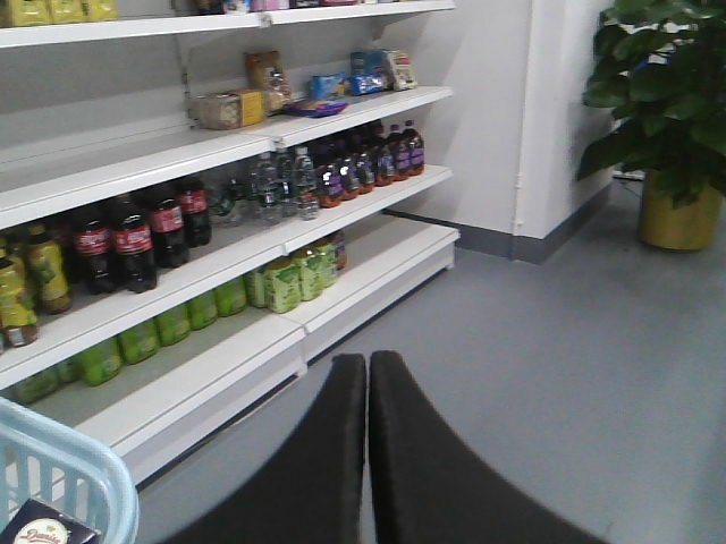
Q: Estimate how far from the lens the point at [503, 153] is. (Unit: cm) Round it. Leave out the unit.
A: 222
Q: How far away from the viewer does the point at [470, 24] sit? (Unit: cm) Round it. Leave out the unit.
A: 212
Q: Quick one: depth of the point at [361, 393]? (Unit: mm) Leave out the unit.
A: 98
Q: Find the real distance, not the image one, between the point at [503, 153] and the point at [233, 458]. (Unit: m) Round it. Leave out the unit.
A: 1.51
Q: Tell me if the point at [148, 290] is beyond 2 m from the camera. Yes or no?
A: no
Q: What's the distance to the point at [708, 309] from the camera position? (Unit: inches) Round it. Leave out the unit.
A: 75
